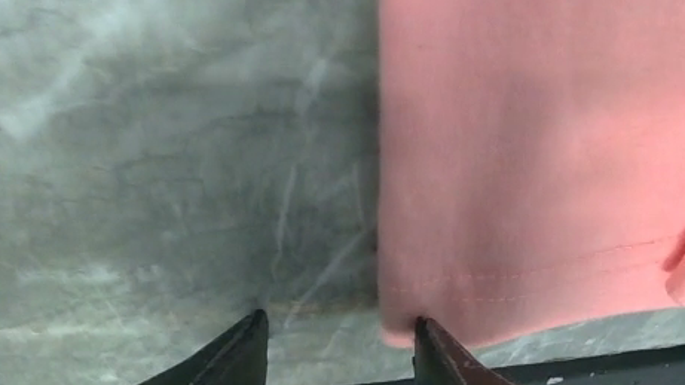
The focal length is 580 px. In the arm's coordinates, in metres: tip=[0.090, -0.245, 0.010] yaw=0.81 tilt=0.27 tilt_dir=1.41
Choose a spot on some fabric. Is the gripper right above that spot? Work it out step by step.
Fabric: at (609, 73)
Spot straight below the gripper: (335, 313)
Gap right in the image ~ 0.055 m
Gap up in the image ~ 0.066 m
Image right, in the arm's axes = (cos(yaw), sin(yaw)) = (cos(0.81), sin(0.81)) = (0.689, 0.724)
Image up, in the arm's axes = (-sin(yaw), cos(yaw)) = (-0.724, 0.689)
Move = gap right * image right + gap up * image up = 0.055 * (0.689, 0.724) + 0.066 * (-0.724, 0.689) = (-0.010, 0.085) m
Target = tip + move = (0.090, -0.245) + (-0.010, 0.085) = (0.080, -0.160) m
Length of the move = sqrt((-0.010)**2 + 0.085**2) = 0.086 m
Lined up (within 0.02 m)? 0.086 >= 0.02, so no
